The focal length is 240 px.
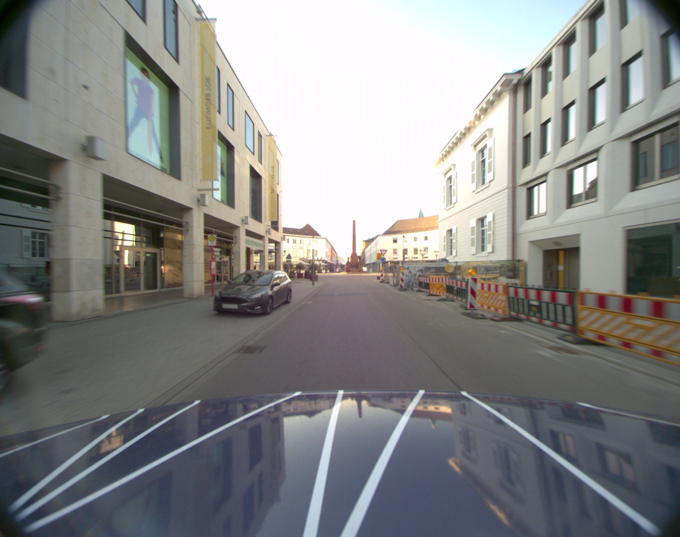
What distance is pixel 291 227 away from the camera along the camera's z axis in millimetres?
74444

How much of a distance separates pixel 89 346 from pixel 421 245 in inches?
2778

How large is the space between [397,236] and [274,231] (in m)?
55.5

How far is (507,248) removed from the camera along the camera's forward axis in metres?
15.1

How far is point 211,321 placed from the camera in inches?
292

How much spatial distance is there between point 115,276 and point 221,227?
20.2ft

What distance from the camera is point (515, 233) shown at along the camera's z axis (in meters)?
15.0

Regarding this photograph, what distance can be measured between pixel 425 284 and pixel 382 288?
4.51m

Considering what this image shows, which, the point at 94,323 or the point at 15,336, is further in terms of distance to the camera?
the point at 94,323

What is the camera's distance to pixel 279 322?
7705mm

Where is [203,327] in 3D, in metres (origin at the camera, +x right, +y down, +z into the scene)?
(-3.83, 1.57, 6.63)

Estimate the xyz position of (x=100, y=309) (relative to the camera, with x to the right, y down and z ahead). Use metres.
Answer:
(-7.05, 1.13, 6.99)

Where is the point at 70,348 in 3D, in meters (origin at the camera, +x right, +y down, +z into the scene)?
(-5.51, 1.56, 4.85)

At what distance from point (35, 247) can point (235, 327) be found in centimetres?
3253

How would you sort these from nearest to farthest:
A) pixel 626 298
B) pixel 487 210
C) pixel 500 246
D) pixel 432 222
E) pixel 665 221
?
pixel 665 221
pixel 626 298
pixel 500 246
pixel 487 210
pixel 432 222

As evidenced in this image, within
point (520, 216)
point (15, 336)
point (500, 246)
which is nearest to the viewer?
point (15, 336)

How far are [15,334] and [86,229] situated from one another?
5493 millimetres

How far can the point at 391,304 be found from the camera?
10.8 metres

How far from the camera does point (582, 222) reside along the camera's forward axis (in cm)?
1068

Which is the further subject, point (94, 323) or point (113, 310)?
point (113, 310)

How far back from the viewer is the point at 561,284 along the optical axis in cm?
1352

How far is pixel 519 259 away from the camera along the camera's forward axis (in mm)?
14733

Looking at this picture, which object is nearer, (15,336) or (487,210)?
(15,336)
